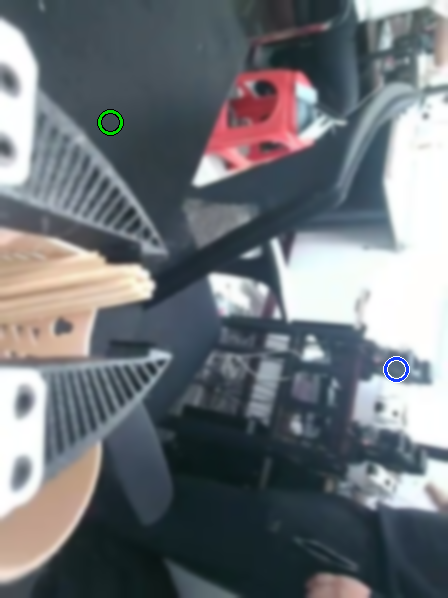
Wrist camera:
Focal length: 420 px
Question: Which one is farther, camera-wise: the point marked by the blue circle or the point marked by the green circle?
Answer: The point marked by the blue circle

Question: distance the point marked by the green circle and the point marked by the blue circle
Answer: 1011 millimeters

